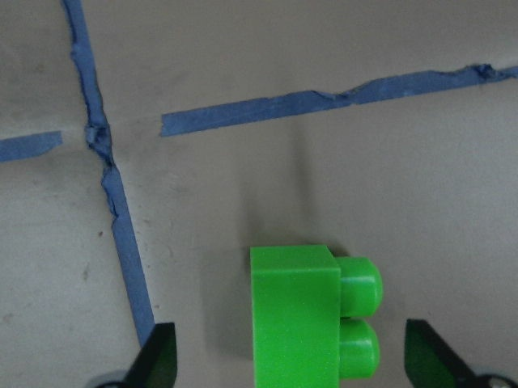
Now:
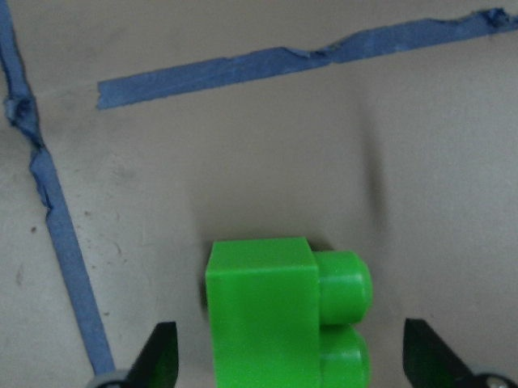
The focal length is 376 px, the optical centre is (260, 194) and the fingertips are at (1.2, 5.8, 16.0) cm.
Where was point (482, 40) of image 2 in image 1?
[474, 88]
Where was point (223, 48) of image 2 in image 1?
[265, 90]
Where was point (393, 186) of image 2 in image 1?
[400, 204]
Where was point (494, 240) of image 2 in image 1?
[481, 250]
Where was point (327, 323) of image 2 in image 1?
[345, 315]
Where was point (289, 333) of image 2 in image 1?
[315, 322]
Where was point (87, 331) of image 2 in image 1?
[139, 320]
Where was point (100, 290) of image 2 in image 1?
[153, 286]
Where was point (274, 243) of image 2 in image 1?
[301, 249]
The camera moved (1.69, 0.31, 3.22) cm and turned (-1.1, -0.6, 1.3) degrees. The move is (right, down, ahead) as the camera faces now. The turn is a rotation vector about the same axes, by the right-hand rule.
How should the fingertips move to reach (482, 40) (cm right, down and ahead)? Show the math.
In image 1: (474, 88)
Lens distortion: small
Corrected for the turn = (474, 88) rotated by (1.1, 0.6, -1.3) degrees = (478, 75)
Disparity in y = 75 - 40 = 35 px
Pixels from centre = 75 - 194 = -119 px
Depth = (focal length * move down - pixels from centre * move ahead) / disparity = (376 * 0.31 - (-119) * 3.22) / 35 = (116.56 - (-383.18)) / 35 = 499.74 / 35 = 14.3 cm
Right of the camera = (x - centre x) * depth / focal length = (482 - 260) * 14.3 / 376 = 8.4 cm
Down from the camera = (y - centre y) * depth / focal length = (40 - 194) * 14.3 / 376 = -5.9 cm
Offset = (right, down, depth) - fingertips = (8.4, -5.9, 14.3) - (1.2, 5.8, 16.0) = (7.2, -11.7, -1.7) cm
Would closing now pinch that exact spot? no
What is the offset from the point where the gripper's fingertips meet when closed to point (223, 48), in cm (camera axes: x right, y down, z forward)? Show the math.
In image 1: (265, 90)
Lens distortion: small
Corrected for the turn = (265, 90) rotated by (1.1, 0.6, -1.3) degrees = (267, 82)
Disparity in x = 267 - 223 = 44 px
Pixels from centre = 267 - 260 = 7 px
Depth = (focal length * move right - pixels from centre * move ahead) / disparity = (376 * 1.69 - 7 * 3.22) / 44 = (635.44 - 22.54) / 44 = 612.9 / 44 = 13.9 cm
Right of the camera = (x - centre x) * depth / focal length = (223 - 260) * 13.9 / 376 = -1.4 cm
Down from the camera = (y - centre y) * depth / focal length = (48 - 194) * 13.9 / 376 = -5.4 cm
Offset = (right, down, depth) - fingertips = (-1.4, -5.4, 13.9) - (1.2, 5.8, 16.0) = (-2.6, -11.2, -2.1) cm
Would closing now pinch that exact spot? no
